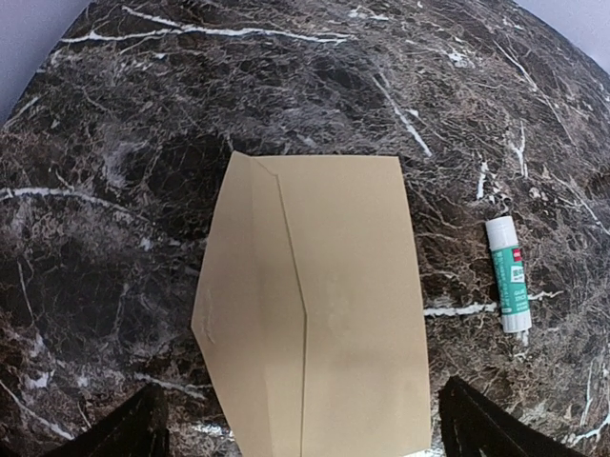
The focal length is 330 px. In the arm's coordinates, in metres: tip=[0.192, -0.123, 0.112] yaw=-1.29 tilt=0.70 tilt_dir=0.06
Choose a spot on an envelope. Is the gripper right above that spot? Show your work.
Envelope: at (310, 330)
Going straight down, the gripper lands at: (274, 361)
Gap right in the picture ≈ 0.023 m
Gap up in the picture ≈ 0.018 m
Picture right, in the arm's axes = (cos(yaw), sin(yaw)) = (cos(-1.29), sin(-1.29)) = (0.277, -0.961)
Picture up, in the arm's axes = (-sin(yaw), cos(yaw)) = (0.961, 0.277)
Move = gap right × picture right + gap up × picture up = 0.023 × (0.277, -0.961) + 0.018 × (0.961, 0.277) = (0.024, -0.017) m
New position = tip + move = (0.192, -0.123) + (0.024, -0.017) = (0.216, -0.140) m
Distance to move = √(0.024² + (-0.017)²) = 0.029 m
Lined up (within 0.02 m)? 0.029 ≥ 0.02, so no
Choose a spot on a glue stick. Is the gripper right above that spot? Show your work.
Glue stick: at (500, 228)
Going straight down, the gripper lands at: (274, 361)
Gap right in the picture ≈ 0.168 m
Gap up in the picture ≈ 0.083 m
Picture right, in the arm's axes = (cos(yaw), sin(yaw)) = (cos(-1.29), sin(-1.29)) = (0.277, -0.961)
Picture up, in the arm's axes = (-sin(yaw), cos(yaw)) = (0.961, 0.277)
Move = gap right × picture right + gap up × picture up = 0.168 × (0.277, -0.961) + 0.083 × (0.961, 0.277) = (0.126, -0.138) m
New position = tip + move = (0.192, -0.123) + (0.126, -0.138) = (0.318, -0.261) m
Distance to move = √(0.126² + (-0.138)²) = 0.187 m
Lined up (within 0.02 m)? 0.187 ≥ 0.02, so no
